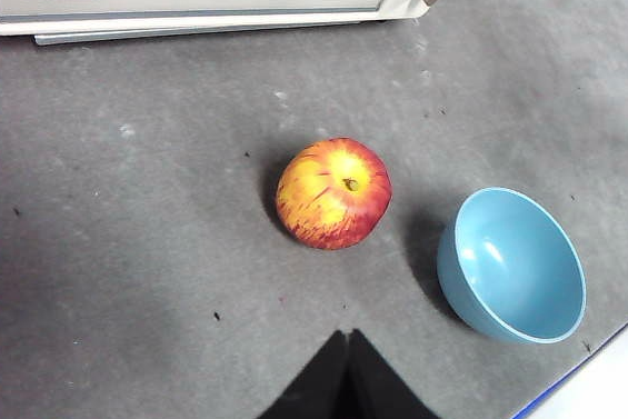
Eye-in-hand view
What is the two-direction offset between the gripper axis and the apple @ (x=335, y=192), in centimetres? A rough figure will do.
You'd move 1 centimetre left and 2 centimetres down.

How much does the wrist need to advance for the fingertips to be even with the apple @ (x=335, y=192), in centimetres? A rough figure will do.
20 centimetres ahead.

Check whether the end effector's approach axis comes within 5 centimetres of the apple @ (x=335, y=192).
Yes

